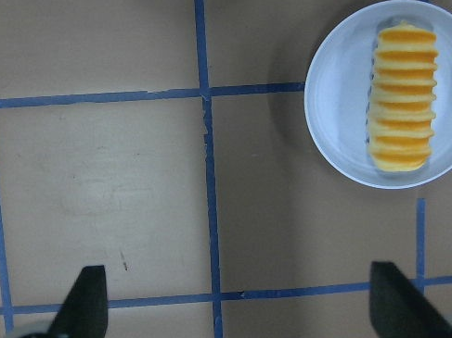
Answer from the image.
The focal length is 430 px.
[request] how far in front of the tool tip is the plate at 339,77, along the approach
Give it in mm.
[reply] About 320 mm.
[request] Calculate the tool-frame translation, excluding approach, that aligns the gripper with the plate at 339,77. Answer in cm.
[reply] 14 cm right / 7 cm up.
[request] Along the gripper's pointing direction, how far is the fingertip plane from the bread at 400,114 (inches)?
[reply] About 12 in.
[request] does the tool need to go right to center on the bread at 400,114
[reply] Yes.
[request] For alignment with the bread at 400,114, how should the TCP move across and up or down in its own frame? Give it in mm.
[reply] 195 mm right / 31 mm up.
